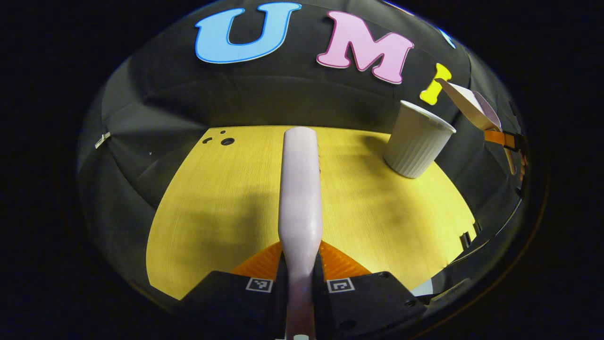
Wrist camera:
The point at column 295, row 175 from the point at column 239, row 128, distance?
(a) 59 cm (b) 39 cm
=> a
How much depth separates the point at column 288, row 148 from the point at column 323, row 182?
(a) 54 cm (b) 231 cm (c) 26 cm (d) 111 cm
=> c
is the point at column 340, row 210 closer than 20 cm to the camera
(a) No (b) Yes
=> a
What's the 3D distance the point at column 323, row 182 to the point at column 288, row 148?
(a) 27 cm (b) 14 cm (c) 7 cm
=> a
